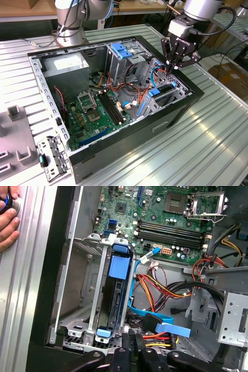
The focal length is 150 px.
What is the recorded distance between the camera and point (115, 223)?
318mm

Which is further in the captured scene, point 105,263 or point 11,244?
point 11,244

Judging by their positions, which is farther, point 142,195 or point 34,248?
point 34,248

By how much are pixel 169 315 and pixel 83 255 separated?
0.23 meters

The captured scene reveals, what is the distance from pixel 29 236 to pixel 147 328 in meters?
0.36

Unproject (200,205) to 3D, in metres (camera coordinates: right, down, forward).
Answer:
(0.159, -0.157, 0.317)

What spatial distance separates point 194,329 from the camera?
1.025 ft

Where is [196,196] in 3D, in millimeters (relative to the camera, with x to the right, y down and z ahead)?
(149, -175, 313)

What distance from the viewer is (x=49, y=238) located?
6.83 inches

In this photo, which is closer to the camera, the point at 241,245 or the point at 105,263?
the point at 105,263

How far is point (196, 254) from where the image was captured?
0.32 metres

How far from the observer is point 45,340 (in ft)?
0.58

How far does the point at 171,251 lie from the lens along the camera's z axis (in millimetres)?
319

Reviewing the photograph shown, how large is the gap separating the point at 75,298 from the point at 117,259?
0.15 meters

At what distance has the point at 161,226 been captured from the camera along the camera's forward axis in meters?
0.32

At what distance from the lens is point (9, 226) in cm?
33.6

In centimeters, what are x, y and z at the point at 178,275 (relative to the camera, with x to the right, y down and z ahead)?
(11.9, -1.3, 33.4)

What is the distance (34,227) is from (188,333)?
1.254 feet

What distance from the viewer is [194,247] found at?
31.4 cm

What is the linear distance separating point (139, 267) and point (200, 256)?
130mm

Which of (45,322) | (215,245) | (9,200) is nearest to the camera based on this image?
(45,322)

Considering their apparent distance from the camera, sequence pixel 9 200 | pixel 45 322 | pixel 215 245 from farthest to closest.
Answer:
1. pixel 9 200
2. pixel 215 245
3. pixel 45 322

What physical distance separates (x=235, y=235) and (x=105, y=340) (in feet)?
1.12
